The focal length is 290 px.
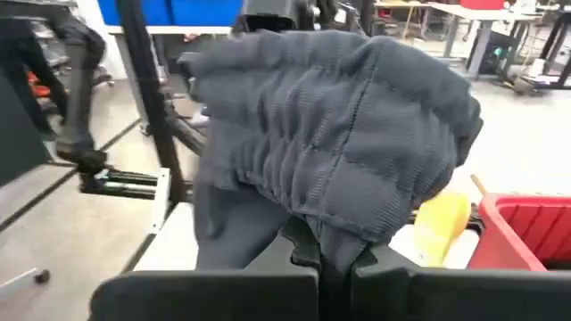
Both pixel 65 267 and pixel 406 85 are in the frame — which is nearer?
pixel 406 85

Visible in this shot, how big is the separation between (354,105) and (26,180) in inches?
119.58

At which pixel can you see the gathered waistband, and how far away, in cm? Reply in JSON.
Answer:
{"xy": [330, 134], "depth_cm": 8.5}

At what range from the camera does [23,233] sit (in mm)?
1809

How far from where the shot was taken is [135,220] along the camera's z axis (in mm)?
1910

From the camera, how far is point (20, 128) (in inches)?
87.65

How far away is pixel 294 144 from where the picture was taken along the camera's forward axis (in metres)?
0.091

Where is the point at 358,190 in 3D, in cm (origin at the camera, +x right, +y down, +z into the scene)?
(2.0, 0.8, 8.1)

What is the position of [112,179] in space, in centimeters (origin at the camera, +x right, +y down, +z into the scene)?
(-47.5, 4.9, 78.5)

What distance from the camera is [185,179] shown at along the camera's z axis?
28.95 inches

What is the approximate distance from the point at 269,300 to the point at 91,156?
2.739ft

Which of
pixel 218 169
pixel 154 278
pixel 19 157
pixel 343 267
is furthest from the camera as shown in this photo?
pixel 19 157

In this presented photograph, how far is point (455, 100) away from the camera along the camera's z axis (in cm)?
8.8

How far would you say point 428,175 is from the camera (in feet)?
0.279

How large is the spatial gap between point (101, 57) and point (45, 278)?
148.4cm

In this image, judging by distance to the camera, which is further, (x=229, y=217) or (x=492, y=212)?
(x=492, y=212)

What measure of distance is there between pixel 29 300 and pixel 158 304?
2.008m

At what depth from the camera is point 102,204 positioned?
6.734 feet
